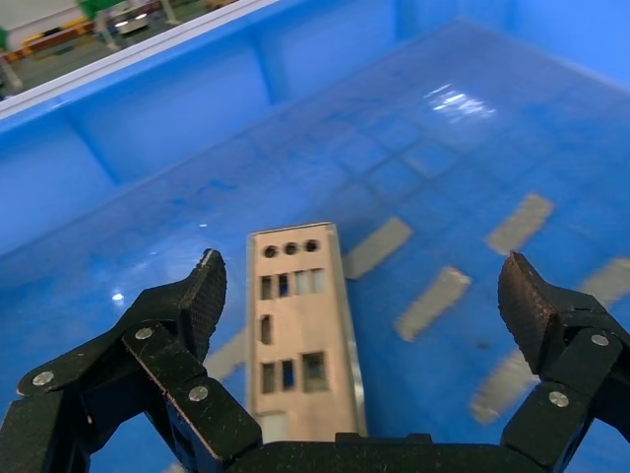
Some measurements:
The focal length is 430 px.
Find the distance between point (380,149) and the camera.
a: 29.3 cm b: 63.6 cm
a
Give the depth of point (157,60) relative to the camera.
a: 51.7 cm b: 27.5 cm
b
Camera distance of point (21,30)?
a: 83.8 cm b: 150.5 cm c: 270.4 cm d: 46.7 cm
c
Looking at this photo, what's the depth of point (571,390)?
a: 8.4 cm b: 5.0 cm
a
